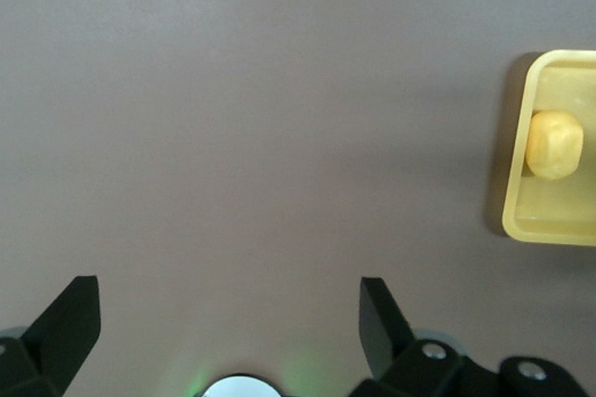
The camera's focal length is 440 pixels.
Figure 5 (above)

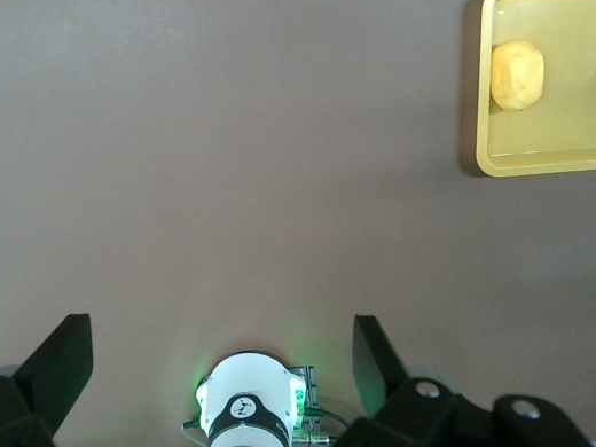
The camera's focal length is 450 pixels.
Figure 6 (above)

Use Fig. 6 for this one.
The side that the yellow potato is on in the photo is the right.
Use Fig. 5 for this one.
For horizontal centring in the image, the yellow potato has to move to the left.
